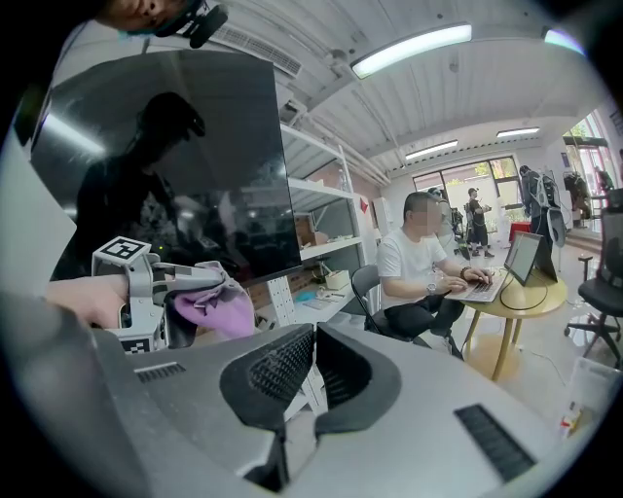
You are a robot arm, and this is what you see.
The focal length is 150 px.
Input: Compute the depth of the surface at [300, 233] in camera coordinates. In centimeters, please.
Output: About 180.6 cm
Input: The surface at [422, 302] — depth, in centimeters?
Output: About 81.2 cm
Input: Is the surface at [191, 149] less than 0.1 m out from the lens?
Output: No
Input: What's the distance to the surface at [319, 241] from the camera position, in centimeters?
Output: About 129.3 cm
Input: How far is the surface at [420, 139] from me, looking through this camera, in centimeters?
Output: About 230.0 cm
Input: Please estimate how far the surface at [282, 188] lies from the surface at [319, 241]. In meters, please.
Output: About 0.972 m
